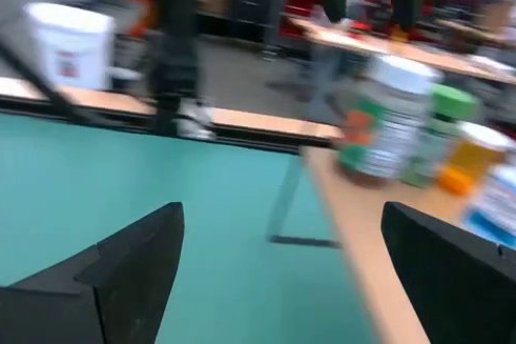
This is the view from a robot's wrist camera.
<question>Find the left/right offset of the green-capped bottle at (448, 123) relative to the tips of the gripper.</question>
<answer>17.1 centimetres to the right.</answer>
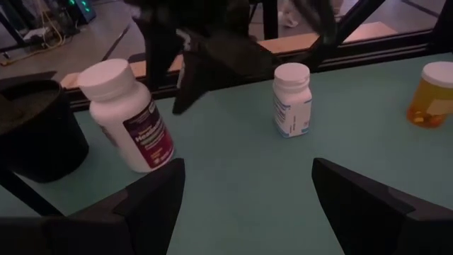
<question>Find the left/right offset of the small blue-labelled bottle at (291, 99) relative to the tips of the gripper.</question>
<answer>5.9 centimetres to the right.</answer>
